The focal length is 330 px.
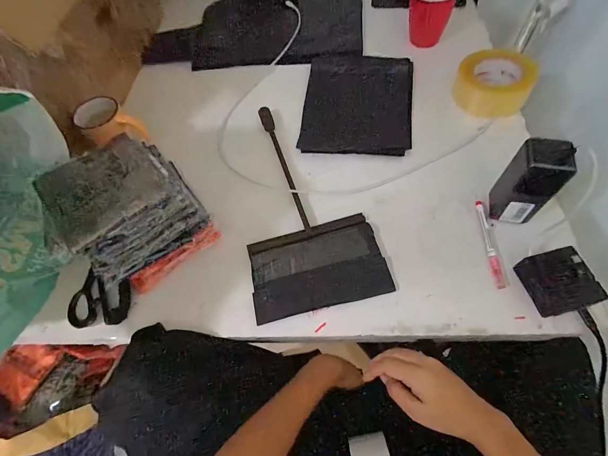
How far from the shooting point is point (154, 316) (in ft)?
1.561

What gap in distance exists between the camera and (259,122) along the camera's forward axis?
2.089 ft

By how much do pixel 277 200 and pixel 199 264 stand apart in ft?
0.520

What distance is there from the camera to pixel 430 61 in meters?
0.692

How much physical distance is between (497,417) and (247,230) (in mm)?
390

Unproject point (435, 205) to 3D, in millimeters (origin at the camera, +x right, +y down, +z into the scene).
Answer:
(210, -36, 528)

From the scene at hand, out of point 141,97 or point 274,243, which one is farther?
point 141,97

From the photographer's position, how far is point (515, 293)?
1.468 feet

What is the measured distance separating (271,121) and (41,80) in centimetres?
36.1

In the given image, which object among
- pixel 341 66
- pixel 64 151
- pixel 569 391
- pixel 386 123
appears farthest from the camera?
pixel 341 66

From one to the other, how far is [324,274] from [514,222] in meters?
0.295

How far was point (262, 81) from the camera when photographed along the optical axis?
694 millimetres

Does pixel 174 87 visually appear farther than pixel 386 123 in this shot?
Yes

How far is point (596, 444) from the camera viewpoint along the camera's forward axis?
1.422 feet

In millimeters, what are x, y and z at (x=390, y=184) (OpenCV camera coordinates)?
(146, -73, 557)

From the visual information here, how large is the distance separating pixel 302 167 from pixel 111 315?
0.376m

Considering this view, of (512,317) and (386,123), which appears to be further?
(386,123)

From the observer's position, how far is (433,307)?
452mm

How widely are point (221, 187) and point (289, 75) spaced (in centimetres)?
30.6

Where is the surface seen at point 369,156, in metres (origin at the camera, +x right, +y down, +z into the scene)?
(0.118, -0.129, 0.593)

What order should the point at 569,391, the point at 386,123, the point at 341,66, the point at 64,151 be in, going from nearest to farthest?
the point at 64,151 < the point at 569,391 < the point at 386,123 < the point at 341,66

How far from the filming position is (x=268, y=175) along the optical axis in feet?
1.872

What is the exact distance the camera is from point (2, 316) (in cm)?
35.9
